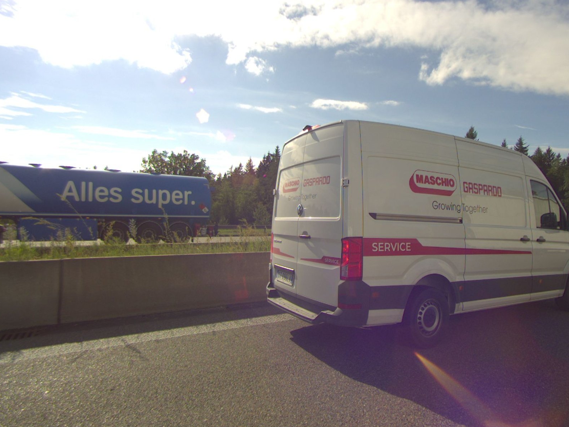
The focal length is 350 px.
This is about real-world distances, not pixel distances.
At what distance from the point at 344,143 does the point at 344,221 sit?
0.77 m

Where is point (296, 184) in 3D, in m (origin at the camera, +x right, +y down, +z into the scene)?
(0.12, -0.26, 3.36)

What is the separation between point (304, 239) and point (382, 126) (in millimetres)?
1603

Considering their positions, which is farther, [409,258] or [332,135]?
[409,258]

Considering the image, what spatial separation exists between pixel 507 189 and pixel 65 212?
15.6 metres

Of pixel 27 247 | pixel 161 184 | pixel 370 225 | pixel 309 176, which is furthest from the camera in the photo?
pixel 161 184

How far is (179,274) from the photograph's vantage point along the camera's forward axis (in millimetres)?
5914

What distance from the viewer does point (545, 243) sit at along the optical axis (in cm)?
536

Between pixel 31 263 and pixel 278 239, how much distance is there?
12.9ft

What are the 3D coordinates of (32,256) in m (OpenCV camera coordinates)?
(-3.83, 0.63, 5.59)

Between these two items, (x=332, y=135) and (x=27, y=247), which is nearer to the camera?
(x=332, y=135)

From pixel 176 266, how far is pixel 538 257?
5.71 meters

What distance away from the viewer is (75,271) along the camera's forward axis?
528 cm

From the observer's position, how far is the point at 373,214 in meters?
3.65

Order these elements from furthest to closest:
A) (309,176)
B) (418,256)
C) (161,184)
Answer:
1. (161,184)
2. (418,256)
3. (309,176)

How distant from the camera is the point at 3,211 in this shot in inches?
547

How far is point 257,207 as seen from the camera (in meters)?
3.33

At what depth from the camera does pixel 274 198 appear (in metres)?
3.22

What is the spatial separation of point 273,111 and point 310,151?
0.51m

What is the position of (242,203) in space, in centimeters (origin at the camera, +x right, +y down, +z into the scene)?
(-42, -9, 357)

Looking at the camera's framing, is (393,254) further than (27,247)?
No

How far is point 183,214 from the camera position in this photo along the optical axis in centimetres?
1695

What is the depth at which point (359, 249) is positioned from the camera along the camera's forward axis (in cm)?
356
